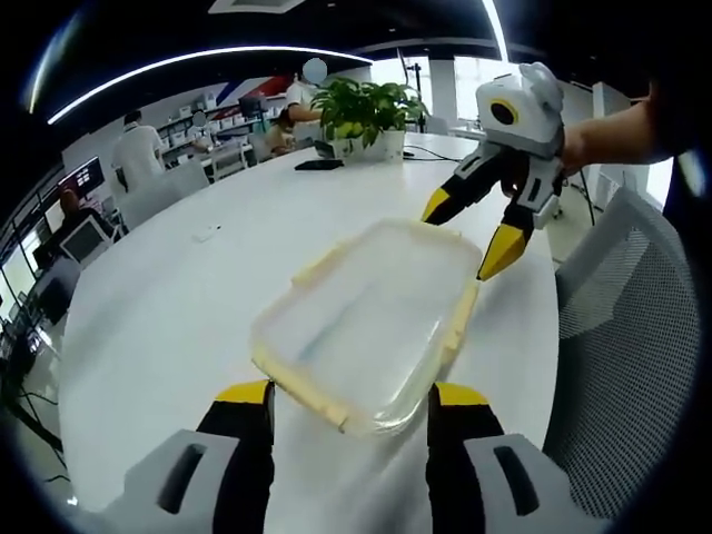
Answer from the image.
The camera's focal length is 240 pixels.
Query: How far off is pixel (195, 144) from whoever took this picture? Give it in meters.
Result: Roughly 3.117 m.
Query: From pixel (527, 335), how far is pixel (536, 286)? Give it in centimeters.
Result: I'd say 8.9 cm.
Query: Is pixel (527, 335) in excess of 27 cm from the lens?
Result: nope
